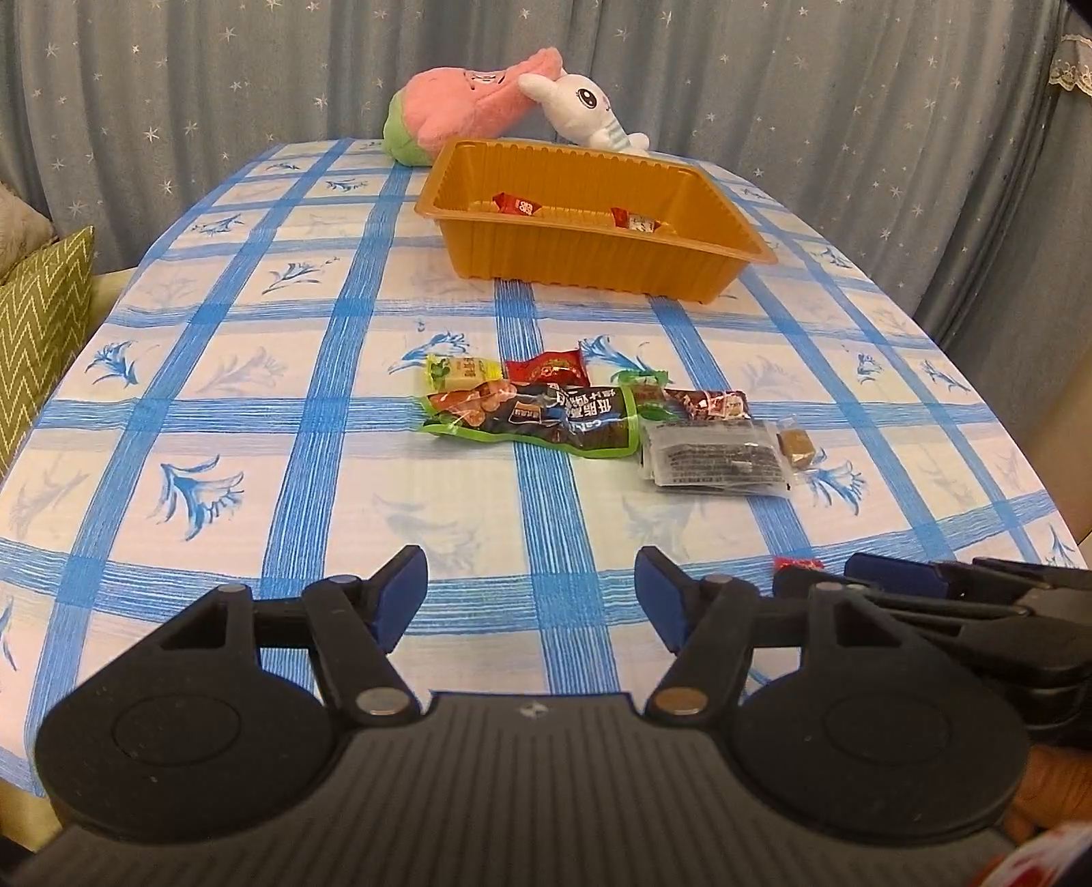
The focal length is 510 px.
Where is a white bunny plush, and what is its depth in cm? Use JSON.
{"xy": [578, 109], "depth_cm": 52.0}
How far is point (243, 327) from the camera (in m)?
0.314
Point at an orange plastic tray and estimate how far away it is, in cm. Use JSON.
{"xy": [570, 241], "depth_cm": 34.7}
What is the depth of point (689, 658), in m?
0.070
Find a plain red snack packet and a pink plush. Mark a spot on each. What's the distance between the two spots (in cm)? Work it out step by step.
Plain red snack packet: at (563, 368), depth ≈ 28.7 cm
Pink plush: at (445, 103), depth ≈ 50.9 cm
Difference in the image plane ≈ 37.4 cm
Depth difference = 50.9 - 28.7 = 22.2 cm
Distance = √(difference in the image plane² + depth difference²) = √(37.4² + 22.2²) = 43.5 cm
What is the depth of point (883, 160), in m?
0.861
